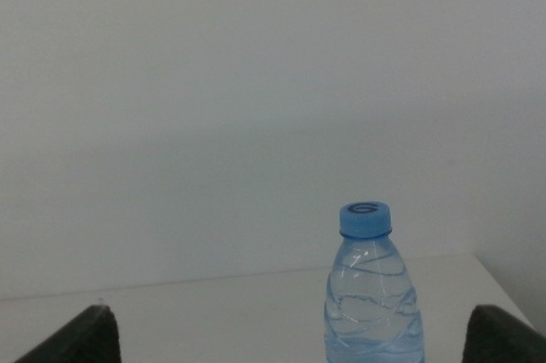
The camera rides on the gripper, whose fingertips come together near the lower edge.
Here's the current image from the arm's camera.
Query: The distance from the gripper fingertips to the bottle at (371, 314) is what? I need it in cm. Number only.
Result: 24.5
